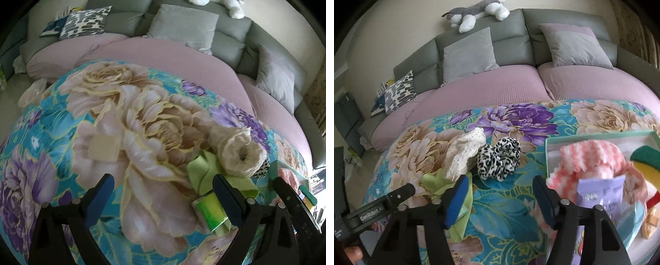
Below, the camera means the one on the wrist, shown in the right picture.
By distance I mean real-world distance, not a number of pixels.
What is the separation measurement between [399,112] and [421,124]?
2.024ft

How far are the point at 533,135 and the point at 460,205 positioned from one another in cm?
18.6

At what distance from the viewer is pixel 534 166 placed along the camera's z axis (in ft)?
0.627

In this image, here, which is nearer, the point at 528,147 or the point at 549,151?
the point at 549,151

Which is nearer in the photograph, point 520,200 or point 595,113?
point 520,200

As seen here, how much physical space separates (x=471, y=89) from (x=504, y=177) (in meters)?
0.454

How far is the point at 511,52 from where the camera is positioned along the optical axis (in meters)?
0.688

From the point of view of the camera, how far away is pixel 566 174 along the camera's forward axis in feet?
0.447

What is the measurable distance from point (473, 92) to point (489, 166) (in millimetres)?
400

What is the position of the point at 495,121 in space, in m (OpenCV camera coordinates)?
(-0.010, -0.054, 0.298)

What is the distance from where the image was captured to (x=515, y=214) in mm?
148

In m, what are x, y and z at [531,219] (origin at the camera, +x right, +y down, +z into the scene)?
(0.042, 0.098, 0.138)

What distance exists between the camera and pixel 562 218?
6.2 cm

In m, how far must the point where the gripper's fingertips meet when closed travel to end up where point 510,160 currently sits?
0.051

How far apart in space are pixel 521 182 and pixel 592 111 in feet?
0.805

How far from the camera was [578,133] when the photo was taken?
210 millimetres

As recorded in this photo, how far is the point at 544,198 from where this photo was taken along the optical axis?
0.083 m

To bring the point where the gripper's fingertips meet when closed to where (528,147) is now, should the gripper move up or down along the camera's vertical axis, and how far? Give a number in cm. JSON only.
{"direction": "up", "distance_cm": 3.0}

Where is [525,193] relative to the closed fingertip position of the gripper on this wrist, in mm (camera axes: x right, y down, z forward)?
(36, 33, 36)

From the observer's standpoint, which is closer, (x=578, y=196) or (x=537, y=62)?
(x=578, y=196)

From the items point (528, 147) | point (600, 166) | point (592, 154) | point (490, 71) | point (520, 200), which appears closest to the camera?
point (600, 166)

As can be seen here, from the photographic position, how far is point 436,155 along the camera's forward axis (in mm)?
264

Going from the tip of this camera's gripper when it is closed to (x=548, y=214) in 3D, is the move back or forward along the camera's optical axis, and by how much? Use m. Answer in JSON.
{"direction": "back", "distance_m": 0.059}

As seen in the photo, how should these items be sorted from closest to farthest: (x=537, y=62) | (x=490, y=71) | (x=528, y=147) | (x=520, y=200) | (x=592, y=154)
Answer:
(x=592, y=154) → (x=520, y=200) → (x=528, y=147) → (x=490, y=71) → (x=537, y=62)

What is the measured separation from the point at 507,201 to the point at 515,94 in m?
0.334

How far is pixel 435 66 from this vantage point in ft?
2.845

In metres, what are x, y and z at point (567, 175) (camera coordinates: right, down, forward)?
(0.085, 0.039, 0.135)
